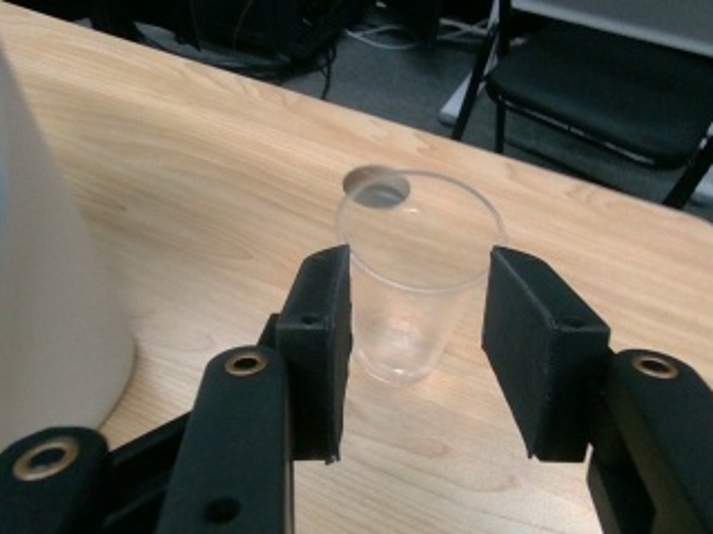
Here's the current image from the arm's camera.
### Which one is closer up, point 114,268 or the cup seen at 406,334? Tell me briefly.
That's the cup seen at 406,334.

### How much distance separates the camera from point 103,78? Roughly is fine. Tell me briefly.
The camera is 437 millimeters from point 103,78.

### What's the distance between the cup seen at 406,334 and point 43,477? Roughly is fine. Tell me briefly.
~163 millimeters

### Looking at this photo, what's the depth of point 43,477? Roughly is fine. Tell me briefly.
It's 53 millimeters away.

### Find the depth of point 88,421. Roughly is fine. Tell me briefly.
217 millimeters from the camera.

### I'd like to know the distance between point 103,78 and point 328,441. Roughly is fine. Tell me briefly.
Roughly 465 millimeters.

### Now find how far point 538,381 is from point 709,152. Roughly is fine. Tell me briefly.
I get 879 millimeters.

